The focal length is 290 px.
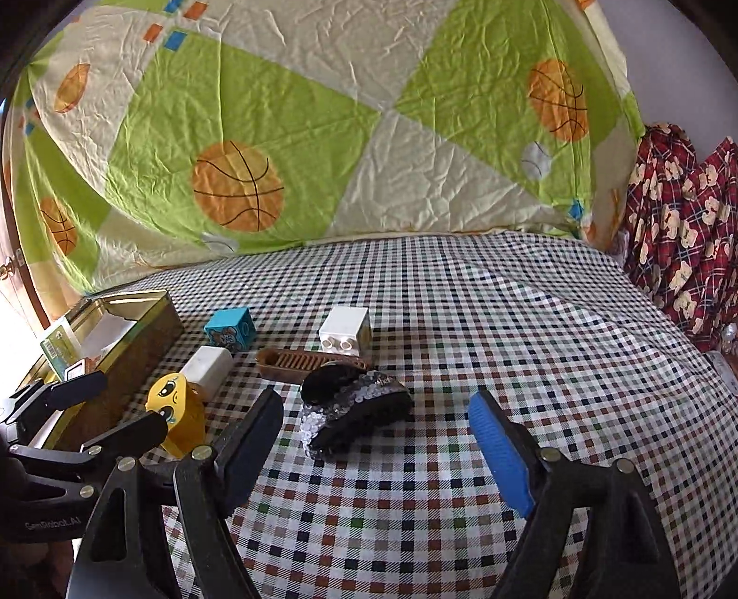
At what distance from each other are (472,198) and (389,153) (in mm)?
147

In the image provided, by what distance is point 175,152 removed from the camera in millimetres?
344

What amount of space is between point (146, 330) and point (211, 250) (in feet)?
0.881

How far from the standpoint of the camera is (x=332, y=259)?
420 mm

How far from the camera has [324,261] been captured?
1.354 ft

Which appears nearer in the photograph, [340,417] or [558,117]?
[340,417]

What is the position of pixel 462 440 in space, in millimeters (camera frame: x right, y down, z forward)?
(58, 87, 157)

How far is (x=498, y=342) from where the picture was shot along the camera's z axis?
0.233m

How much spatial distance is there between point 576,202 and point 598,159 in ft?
0.379

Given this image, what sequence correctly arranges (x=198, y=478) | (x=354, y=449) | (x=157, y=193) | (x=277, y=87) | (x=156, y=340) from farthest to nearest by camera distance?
(x=157, y=193), (x=277, y=87), (x=156, y=340), (x=354, y=449), (x=198, y=478)

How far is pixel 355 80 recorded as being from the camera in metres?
0.324

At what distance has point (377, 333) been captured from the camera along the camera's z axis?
0.852ft

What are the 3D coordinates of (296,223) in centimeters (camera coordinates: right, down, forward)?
(-11.2, -11.9, 43.1)

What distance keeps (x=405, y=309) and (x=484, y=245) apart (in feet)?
0.679

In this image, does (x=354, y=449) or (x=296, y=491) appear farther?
(x=354, y=449)

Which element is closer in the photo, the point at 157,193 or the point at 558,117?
the point at 558,117

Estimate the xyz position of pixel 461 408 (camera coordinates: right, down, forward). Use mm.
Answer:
(63, 74, 179)

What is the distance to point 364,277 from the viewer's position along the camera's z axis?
0.360m

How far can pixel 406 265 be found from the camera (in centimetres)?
37.5

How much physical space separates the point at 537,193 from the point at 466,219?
0.143 m

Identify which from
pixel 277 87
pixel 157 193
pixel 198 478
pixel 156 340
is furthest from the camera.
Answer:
pixel 157 193

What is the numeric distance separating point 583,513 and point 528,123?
19.69 inches

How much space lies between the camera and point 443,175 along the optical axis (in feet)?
1.314
